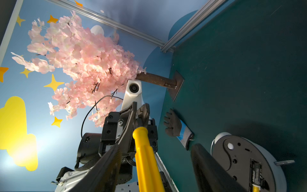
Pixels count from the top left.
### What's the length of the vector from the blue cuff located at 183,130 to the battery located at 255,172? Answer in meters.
0.286

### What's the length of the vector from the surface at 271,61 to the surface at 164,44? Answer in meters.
0.589

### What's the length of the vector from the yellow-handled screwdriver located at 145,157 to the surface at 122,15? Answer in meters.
0.743

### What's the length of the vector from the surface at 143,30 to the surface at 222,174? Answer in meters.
0.781

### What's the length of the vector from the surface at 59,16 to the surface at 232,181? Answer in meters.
0.910

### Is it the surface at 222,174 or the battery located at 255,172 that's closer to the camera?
surface at 222,174

